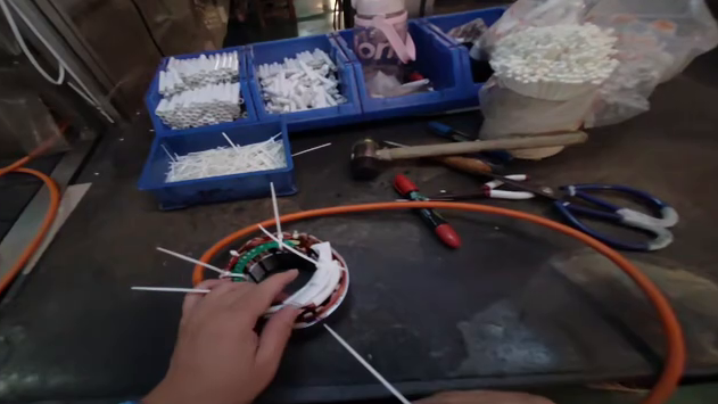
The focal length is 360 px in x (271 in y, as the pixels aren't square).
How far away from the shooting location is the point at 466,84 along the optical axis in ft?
1.80

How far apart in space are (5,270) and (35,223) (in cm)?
8.9

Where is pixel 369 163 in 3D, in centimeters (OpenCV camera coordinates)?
(1.0, -7.0, 48.5)

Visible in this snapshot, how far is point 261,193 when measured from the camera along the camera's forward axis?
44.5 centimetres

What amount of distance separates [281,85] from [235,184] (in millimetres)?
257

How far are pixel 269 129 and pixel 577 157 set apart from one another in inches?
16.61

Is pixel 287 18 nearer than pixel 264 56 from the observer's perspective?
No

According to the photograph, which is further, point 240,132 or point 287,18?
point 287,18

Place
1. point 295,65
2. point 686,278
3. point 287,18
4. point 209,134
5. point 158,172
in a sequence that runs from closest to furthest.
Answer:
point 686,278, point 158,172, point 209,134, point 295,65, point 287,18

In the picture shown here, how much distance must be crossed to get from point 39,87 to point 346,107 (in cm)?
49.8

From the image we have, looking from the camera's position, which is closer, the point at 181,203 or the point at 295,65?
the point at 181,203

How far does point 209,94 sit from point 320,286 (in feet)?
1.32

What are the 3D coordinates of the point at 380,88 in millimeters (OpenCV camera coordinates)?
(31, -243, 575)

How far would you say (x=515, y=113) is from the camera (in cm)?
45.5

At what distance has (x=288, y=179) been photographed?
447 mm

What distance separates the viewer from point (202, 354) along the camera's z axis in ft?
0.75

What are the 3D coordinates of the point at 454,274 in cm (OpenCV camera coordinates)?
(9.1, 9.6, 38.5)

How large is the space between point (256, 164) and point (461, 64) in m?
0.36

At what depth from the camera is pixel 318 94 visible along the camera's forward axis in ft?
1.85

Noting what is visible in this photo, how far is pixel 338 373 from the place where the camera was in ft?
1.08

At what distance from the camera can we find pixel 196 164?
0.47m

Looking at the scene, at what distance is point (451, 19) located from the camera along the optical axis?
2.151ft

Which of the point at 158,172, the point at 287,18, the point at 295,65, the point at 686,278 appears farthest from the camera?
the point at 287,18
